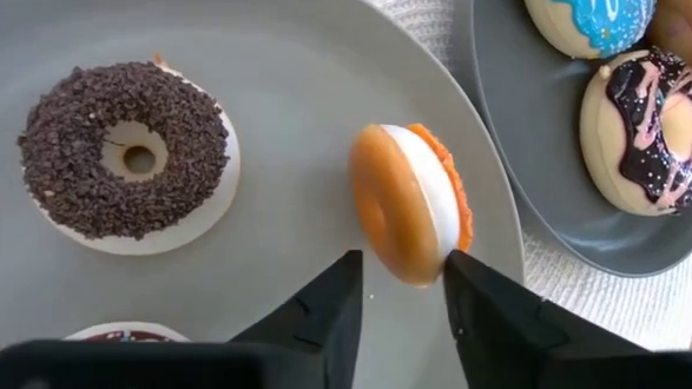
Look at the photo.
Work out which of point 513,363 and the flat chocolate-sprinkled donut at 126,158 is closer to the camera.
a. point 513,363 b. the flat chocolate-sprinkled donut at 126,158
a
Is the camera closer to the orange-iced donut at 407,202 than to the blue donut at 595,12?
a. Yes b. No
a
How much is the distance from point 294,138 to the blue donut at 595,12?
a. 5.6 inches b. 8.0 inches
a
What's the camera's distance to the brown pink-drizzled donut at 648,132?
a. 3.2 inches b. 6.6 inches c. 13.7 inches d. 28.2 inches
b
